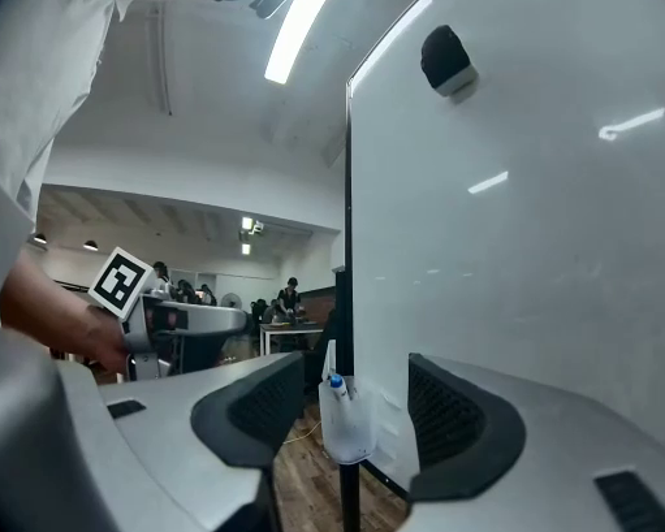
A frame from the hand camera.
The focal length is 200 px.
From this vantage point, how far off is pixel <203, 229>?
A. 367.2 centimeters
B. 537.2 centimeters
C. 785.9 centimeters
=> B
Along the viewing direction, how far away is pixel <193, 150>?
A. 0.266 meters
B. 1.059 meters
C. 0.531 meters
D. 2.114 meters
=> D
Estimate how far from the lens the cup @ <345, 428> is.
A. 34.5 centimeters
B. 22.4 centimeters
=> B
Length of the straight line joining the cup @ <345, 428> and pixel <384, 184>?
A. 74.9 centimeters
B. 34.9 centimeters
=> B
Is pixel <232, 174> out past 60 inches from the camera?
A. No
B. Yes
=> B
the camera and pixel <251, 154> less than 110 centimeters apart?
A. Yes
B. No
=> B
